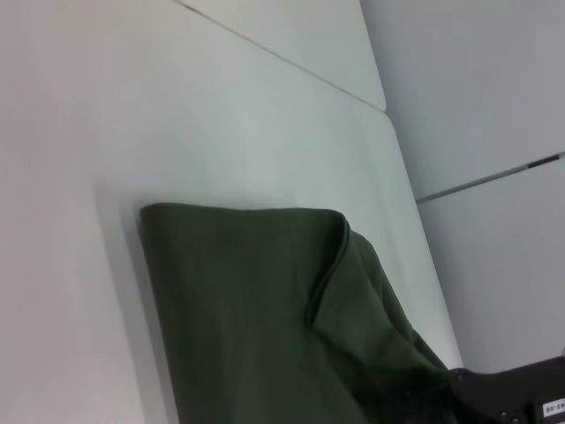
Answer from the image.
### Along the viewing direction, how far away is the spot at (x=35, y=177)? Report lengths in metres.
Somewhere near 0.278 m.

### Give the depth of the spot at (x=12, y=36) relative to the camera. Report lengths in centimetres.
29.1 cm, roughly.

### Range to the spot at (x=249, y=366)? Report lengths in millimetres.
That's 347 mm.

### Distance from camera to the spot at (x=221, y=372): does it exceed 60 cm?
no

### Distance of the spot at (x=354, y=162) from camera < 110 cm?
yes

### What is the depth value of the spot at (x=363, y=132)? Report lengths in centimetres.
I'd say 69.5 cm.

